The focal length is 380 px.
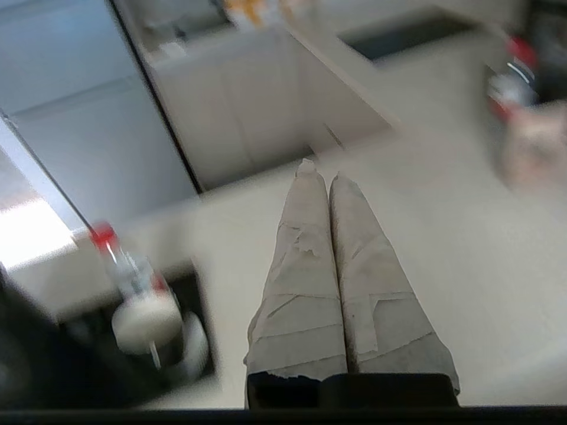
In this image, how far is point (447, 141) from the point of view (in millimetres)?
792

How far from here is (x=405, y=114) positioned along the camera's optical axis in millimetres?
886

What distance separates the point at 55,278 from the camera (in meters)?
0.744

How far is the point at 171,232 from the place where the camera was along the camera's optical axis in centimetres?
78.2

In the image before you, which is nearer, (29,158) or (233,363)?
(233,363)

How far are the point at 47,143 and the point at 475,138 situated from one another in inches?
64.19

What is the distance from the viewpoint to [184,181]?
1.946 m

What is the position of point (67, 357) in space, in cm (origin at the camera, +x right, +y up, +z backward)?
(-32.4, -21.8, -57.9)

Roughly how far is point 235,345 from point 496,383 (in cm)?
36.0

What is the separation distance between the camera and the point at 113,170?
1.789m

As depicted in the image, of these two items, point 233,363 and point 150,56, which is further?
point 150,56

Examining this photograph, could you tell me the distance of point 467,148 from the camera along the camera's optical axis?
76.7 cm

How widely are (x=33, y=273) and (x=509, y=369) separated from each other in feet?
2.754

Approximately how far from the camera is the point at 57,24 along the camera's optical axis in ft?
4.518

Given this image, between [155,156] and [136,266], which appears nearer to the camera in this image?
[136,266]

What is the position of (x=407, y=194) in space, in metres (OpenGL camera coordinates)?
(0.240, 0.035, -0.728)

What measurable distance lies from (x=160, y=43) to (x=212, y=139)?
479mm
